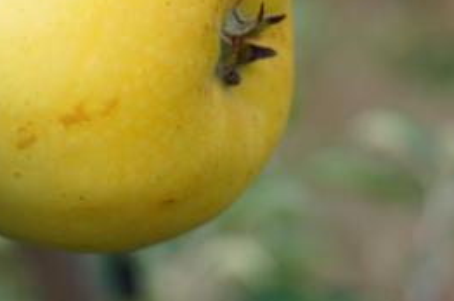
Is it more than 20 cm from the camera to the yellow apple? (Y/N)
Y
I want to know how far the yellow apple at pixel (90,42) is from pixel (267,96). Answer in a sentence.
Going straight from the yellow apple at pixel (90,42) to pixel (267,96) covers 5.4 cm.
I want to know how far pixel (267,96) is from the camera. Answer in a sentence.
From the viewpoint of this photo, pixel (267,96) is 39.1 cm away.
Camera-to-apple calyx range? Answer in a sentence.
From where the picture was taken, the apple calyx is about 37.7 cm away.
